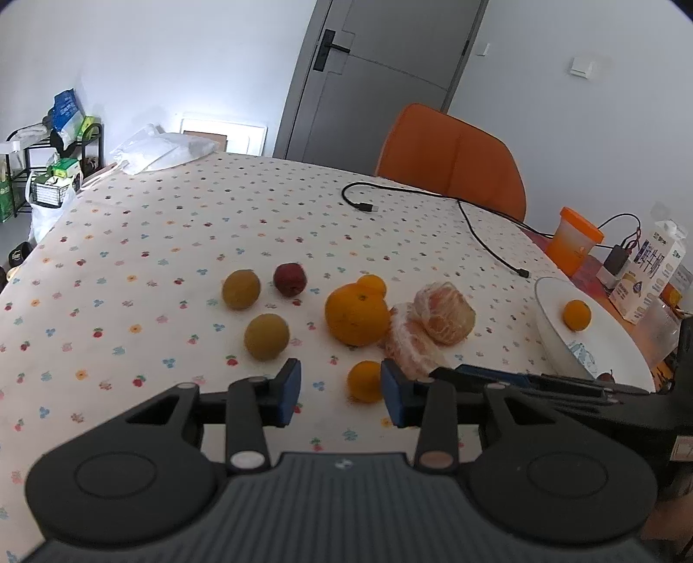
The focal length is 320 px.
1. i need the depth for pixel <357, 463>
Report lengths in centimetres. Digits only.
5.9
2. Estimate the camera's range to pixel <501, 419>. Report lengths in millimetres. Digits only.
71
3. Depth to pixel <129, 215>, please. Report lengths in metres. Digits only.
0.253
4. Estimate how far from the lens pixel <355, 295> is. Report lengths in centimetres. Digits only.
20.3
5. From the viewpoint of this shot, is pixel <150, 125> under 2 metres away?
Yes.
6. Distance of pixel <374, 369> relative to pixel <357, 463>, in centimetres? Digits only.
11.9
